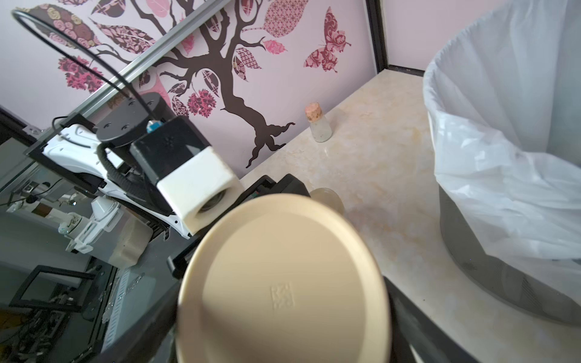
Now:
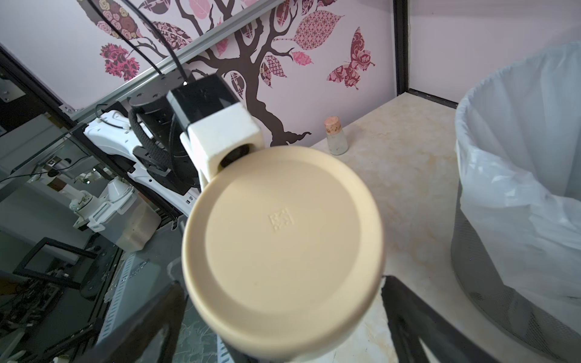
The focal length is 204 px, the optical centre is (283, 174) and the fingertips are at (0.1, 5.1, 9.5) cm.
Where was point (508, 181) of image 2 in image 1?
[477, 143]
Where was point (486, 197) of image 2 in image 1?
[457, 164]
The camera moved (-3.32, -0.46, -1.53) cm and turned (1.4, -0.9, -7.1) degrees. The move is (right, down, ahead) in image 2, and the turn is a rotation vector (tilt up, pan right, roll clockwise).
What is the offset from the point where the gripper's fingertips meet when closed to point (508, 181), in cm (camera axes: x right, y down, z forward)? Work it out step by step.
Match in image 1: (477, 143)
Lens distortion: small
With the camera's turn undone = (477, 143) rotated by (-1.4, 0.9, 7.1) degrees = (485, 172)
Shift in x = 485 - 508 = -23 px
Pixels from centre = 485 - 283 = 202 px
Depth = (focal length * move right - pixels from centre * move ahead) / shift = (204 * (-3.32) - 202 * (-1.53)) / (-23) = (-677.28 - (-309.06)) / (-23) = -368.22 / (-23) = 16.0 cm
Right of the camera ~ 17.8 cm
Down from the camera ~ 0.5 cm
Offset = (right, down, depth) - fingertips = (17.8, 0.5, 16.0) - (0.1, 5.1, 9.5) = (17.7, -4.6, 6.5) cm
Is that point where the fingertips would close? no
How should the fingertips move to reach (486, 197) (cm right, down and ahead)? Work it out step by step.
Match in image 1: (457, 164)
Lens distortion: small
With the camera's turn undone = (457, 164) rotated by (-1.4, 0.9, 7.1) degrees = (462, 191)
Shift in x = 462 - 486 = -24 px
Pixels from centre = 462 - 283 = 179 px
Depth = (focal length * move right - pixels from centre * move ahead) / shift = (204 * (-3.32) - 179 * (-1.53)) / (-24) = (-677.28 - (-273.87)) / (-24) = -403.41 / (-24) = 16.8 cm
Right of the camera = (x - centre x) * depth / focal length = (486 - 283) * 16.8 / 204 = 16.7 cm
Down from the camera = (y - centre y) * depth / focal length = (197 - 174) * 16.8 / 204 = 1.9 cm
Offset = (right, down, depth) - fingertips = (16.7, 1.9, 16.8) - (0.1, 5.1, 9.5) = (16.6, -3.2, 7.3) cm
Is that point where the fingertips would close? no
